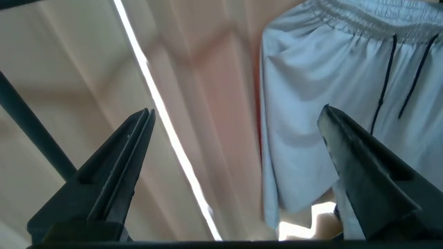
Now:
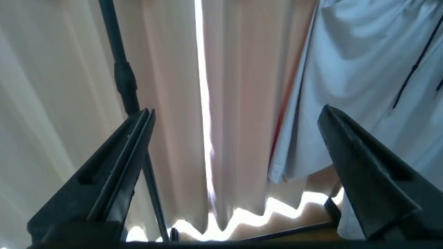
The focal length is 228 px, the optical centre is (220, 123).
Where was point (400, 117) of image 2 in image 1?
hidden
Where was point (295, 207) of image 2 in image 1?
[309, 226]
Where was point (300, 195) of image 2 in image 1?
[310, 212]
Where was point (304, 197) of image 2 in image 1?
[314, 211]
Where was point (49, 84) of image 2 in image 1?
[15, 212]
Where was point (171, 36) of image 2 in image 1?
hidden
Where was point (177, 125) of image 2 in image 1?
[167, 197]
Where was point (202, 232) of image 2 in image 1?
out of view
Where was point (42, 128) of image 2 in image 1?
out of view
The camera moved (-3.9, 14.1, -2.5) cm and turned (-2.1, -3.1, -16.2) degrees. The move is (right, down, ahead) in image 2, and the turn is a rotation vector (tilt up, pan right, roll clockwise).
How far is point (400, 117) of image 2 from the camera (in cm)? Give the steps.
Match in image 1: hidden, so can't triangulate
Depth ~ 52.0 cm
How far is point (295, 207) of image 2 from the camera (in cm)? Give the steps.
Match in image 1: (309, 226)
Lens distortion: small
Without the rotation = (309, 226) rotated by (2.1, 3.1, 16.2) degrees = (290, 240)
Disparity in y = 240 - 207 = 33 px
Pixels from centre = 240 - 123 = 117 px
Depth = (focal length * move down - pixels from centre * move ahead) / disparity = (228 * 14.1 - 117 * (-2.5)) / 33 = (3214.8 - (-292.5)) / 33 = 3507.3 / 33 = 106.3 cm
